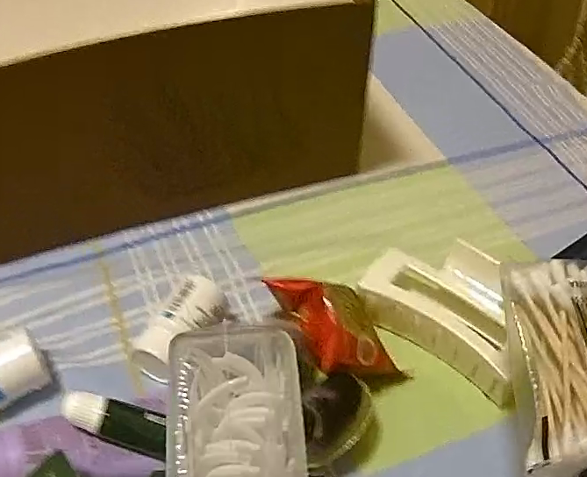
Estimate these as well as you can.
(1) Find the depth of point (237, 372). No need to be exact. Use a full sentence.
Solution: The range from the camera to point (237, 372) is 14 cm.
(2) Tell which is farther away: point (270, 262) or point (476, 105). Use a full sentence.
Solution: Comparing point (270, 262) with point (476, 105), the object at greater depth is point (476, 105).
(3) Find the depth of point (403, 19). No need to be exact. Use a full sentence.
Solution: The depth of point (403, 19) is 55 cm.
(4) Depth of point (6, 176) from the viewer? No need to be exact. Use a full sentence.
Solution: Point (6, 176) lies at roughly 30 cm from the camera.
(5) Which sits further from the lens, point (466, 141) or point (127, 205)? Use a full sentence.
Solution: Checking point (127, 205) against point (466, 141), the farther from the camera turns out to be point (466, 141).
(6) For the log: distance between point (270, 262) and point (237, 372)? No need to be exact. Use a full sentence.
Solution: A string stretched from point (270, 262) to point (237, 372) would measure 20 cm.
